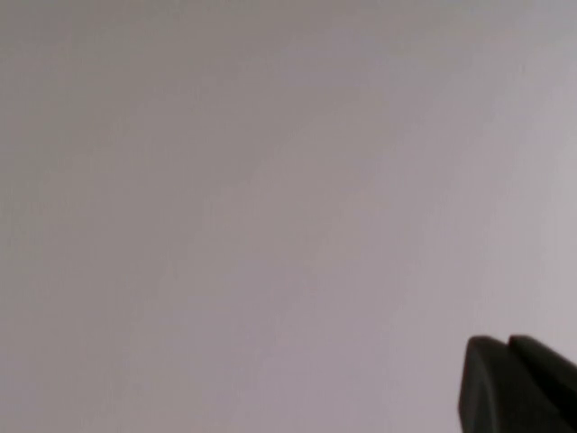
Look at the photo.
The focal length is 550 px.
the spot at 64,367 depth estimate	49.8cm
the spot at 231,65 depth from viewpoint	50.7cm
depth at the spot at 444,349	52.4cm
the spot at 535,203 distance from lens	53.3cm
the spot at 64,367 distance from the spot at 149,32	31.3cm
the spot at 535,203 / the spot at 198,107 distance	33.4cm
the spot at 464,336 to the spot at 231,65 straight line	33.8cm
